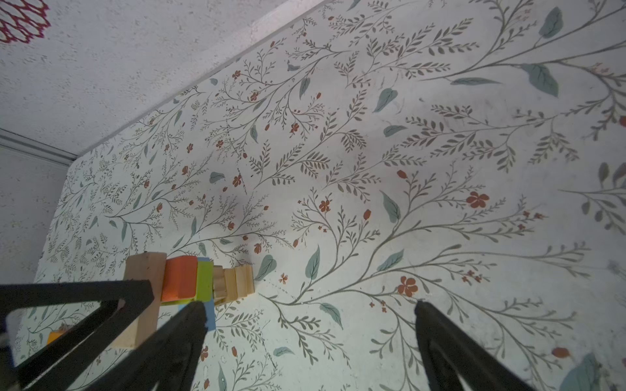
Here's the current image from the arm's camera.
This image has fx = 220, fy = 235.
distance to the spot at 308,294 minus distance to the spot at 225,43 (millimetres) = -201
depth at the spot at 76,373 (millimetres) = 108
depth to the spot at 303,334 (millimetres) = 215
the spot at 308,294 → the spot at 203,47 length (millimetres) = 465
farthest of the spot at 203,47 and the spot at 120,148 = spot at 120,148
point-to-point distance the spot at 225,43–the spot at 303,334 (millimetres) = 479
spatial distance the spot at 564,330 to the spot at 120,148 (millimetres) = 733
